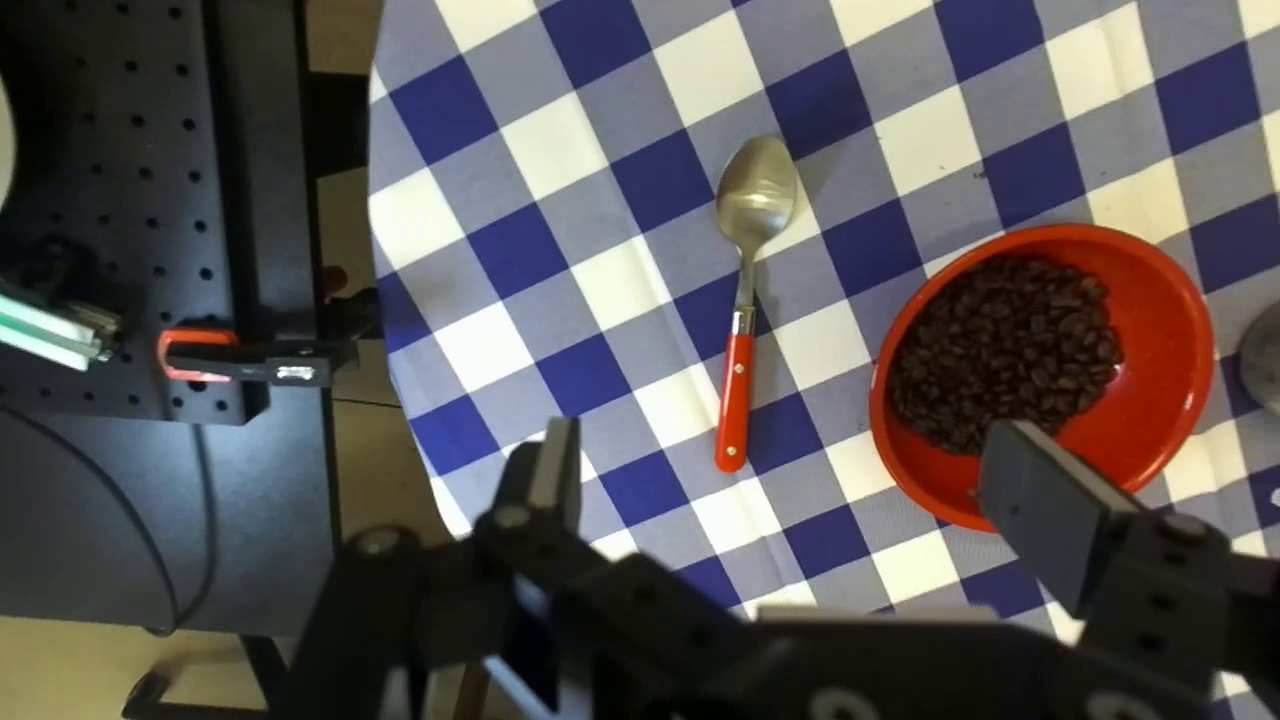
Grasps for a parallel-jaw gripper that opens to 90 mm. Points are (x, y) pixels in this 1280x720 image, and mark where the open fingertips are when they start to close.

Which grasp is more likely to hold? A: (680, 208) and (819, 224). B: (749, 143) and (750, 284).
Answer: A

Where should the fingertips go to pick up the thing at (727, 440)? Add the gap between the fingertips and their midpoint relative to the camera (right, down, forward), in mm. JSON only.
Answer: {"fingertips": [[712, 310], [773, 317]], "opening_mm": 35, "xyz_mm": [58, -26, 411]}

